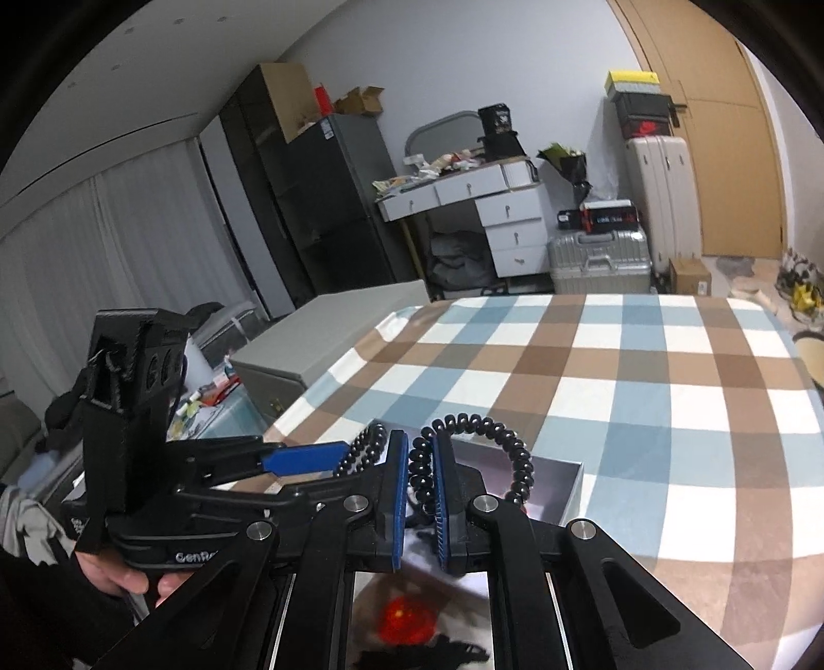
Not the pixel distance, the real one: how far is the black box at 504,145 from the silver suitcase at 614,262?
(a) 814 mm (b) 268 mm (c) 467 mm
a

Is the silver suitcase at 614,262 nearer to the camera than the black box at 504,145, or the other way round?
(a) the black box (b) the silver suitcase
b

